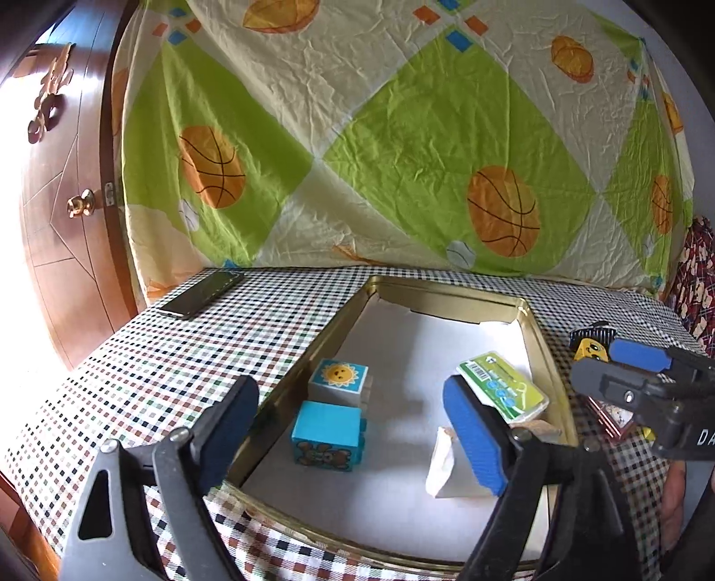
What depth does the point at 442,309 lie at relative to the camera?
1.059 feet

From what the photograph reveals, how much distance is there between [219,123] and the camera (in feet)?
1.151

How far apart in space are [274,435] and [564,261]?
56.9 cm

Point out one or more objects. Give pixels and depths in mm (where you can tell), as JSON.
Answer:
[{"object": "green-labelled packet", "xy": [503, 387], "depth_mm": 181}, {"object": "basketball-print sheet", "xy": [380, 134], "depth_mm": 355}, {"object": "blue bear-print block", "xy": [326, 434], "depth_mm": 143}, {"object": "wooden door", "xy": [67, 201]}, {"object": "black phone", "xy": [201, 295], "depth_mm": 385}, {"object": "gold tin box", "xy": [447, 291], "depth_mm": 312}]

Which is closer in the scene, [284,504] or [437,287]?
[284,504]

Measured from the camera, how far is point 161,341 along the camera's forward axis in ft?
0.925

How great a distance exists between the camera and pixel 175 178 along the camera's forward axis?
1.318ft

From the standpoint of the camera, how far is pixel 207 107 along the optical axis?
0.334 meters

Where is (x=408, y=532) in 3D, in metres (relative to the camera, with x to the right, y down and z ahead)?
(0.033, 0.126, 0.111)

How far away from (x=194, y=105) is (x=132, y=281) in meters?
0.421

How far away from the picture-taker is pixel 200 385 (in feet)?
0.736

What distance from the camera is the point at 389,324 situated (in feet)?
1.005

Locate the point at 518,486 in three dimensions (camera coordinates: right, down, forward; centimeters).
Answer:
(4.2, 4.5, 4.8)

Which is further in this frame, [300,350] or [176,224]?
[176,224]

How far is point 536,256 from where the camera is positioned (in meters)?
0.420

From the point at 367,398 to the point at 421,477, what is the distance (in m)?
0.072

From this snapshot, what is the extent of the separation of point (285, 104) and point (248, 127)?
0.245 ft

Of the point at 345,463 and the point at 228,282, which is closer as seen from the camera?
the point at 345,463
